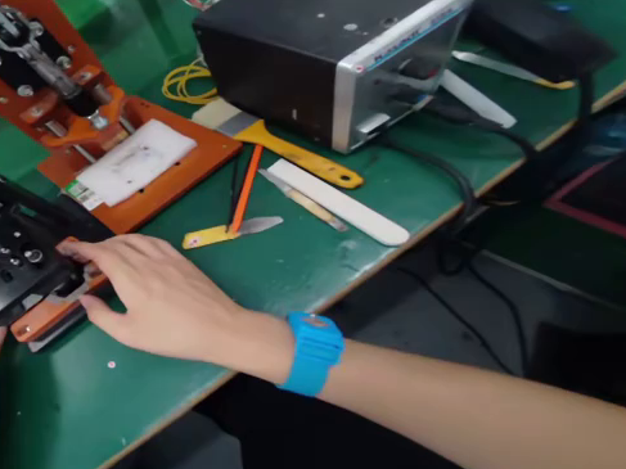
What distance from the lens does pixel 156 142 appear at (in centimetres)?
37.9

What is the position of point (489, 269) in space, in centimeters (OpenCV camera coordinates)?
(32.3, 8.1, 115.0)

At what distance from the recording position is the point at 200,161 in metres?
0.385

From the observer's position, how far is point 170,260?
12.75 inches

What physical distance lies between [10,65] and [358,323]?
1.055 metres

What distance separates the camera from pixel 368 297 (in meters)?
1.119

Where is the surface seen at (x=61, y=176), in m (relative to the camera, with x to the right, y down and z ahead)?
(-0.248, -0.077, 0.379)

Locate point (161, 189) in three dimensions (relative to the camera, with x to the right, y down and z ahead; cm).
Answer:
(-12.8, -5.3, 37.4)

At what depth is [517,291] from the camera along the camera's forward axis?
3.865 feet

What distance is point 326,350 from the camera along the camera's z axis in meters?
0.302

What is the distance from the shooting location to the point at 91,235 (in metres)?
0.359

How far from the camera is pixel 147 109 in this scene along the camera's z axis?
1.335 feet

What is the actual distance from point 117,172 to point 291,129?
17.3 cm

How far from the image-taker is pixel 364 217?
0.378 meters
